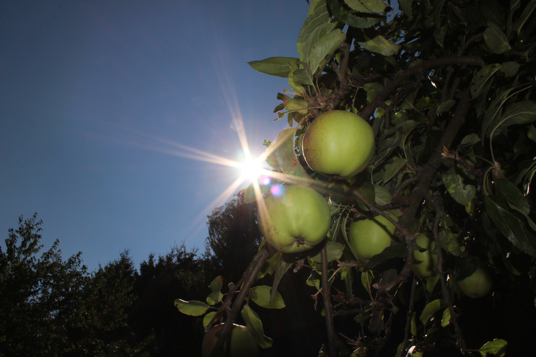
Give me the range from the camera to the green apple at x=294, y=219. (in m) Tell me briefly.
0.306 meters or so.
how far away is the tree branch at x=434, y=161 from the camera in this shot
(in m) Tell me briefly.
Roughly 0.391 meters from the viewpoint.
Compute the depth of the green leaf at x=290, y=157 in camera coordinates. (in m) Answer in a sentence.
It's about 0.339 meters away.
